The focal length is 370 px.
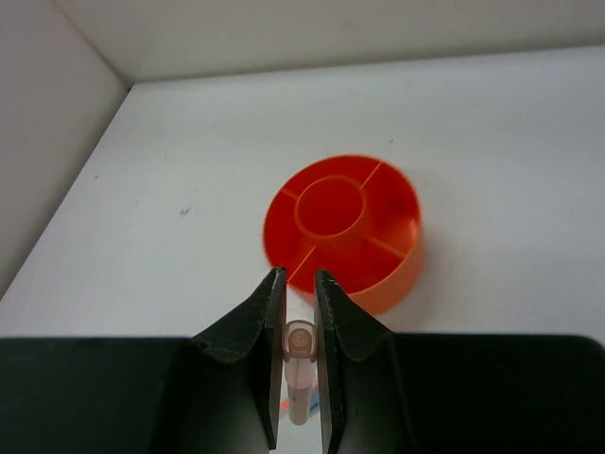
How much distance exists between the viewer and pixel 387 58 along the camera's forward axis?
0.559 m

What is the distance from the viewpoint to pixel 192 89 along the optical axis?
69.8cm

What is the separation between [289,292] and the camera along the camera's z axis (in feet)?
1.396

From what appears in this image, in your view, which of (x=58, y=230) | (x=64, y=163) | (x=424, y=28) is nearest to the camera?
(x=424, y=28)

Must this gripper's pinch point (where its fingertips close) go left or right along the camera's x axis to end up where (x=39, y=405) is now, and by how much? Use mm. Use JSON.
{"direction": "left", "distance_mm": 21}

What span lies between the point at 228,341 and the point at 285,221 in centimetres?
31.4

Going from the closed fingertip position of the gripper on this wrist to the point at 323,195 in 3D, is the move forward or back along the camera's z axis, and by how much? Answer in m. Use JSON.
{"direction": "forward", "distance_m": 0.195}

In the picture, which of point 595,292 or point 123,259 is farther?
point 123,259

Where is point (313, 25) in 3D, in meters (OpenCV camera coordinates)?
(0.021, -0.295, 0.545)

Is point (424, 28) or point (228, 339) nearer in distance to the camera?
point (228, 339)

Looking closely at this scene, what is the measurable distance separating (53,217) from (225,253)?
14.91 inches

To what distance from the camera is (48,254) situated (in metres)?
0.603

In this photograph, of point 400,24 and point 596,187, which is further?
point 400,24

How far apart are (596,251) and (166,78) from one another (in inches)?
29.37

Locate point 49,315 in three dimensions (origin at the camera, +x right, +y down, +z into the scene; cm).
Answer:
(-36.2, 13.1, 53.5)

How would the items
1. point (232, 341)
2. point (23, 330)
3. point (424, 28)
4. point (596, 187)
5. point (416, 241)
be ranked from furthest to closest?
point (23, 330)
point (424, 28)
point (596, 187)
point (416, 241)
point (232, 341)

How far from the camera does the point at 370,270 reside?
14.68 inches

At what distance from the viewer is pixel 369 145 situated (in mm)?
493

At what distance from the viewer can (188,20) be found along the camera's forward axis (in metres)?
0.599

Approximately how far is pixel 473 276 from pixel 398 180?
123 mm

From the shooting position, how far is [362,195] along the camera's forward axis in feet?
1.031

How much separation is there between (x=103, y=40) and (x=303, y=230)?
636mm

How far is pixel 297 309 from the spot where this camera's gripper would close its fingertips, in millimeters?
273

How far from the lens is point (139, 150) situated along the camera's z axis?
2.160 feet

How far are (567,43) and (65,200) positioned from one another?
0.804 meters

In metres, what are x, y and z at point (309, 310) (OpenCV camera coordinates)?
(0.011, 0.093, 0.407)

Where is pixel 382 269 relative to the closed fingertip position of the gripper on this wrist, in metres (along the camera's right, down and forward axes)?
(0.079, 0.020, 0.204)
